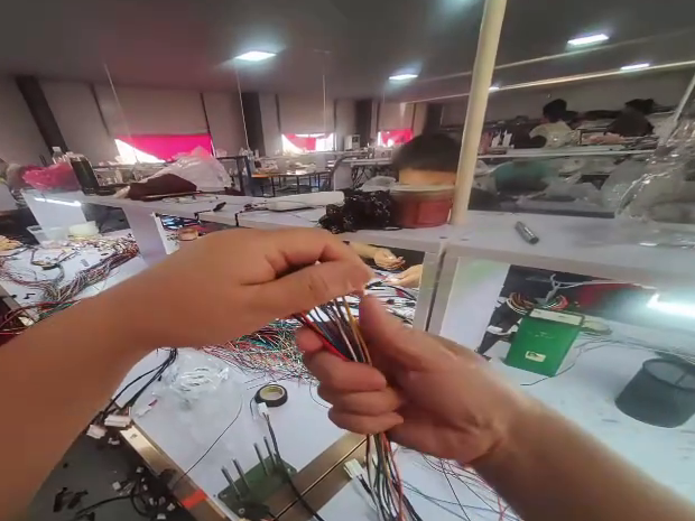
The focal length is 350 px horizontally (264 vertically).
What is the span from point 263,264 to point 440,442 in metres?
0.151

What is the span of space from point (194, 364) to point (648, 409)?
737 millimetres

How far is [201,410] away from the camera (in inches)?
18.77

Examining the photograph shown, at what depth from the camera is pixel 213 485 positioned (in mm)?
379

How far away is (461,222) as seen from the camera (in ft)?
1.757

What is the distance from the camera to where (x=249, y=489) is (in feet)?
1.227

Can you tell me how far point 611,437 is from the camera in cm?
55.0

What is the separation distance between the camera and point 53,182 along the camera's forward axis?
138.4 centimetres

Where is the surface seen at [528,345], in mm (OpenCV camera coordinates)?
(323, 207, 673)

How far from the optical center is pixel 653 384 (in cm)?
57.2

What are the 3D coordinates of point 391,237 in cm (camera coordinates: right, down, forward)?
(5.3, -3.6, 48.9)

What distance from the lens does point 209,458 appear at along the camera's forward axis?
417 millimetres

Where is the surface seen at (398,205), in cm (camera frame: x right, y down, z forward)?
(6.4, -9.3, 52.6)

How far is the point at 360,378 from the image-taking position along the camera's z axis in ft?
0.545
